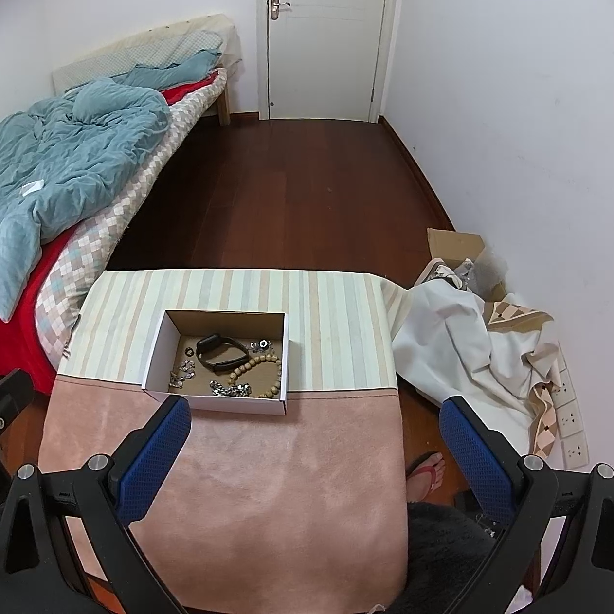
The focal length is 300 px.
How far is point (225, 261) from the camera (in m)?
1.12
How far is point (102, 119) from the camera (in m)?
0.84
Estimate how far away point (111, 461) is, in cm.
6.4
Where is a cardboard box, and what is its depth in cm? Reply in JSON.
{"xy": [180, 329], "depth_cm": 42.6}
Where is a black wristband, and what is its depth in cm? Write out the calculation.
Pixel: (212, 342)
Endpoints: (213, 334), (230, 370)
Size in pixels = √((230 - 213)² + (370 - 334)²) = 40 px
True size ≈ 5.6 cm
Distance from the camera = focal length · true size / size in pixels = 300 · 5.6 / 40 = 42.0 cm
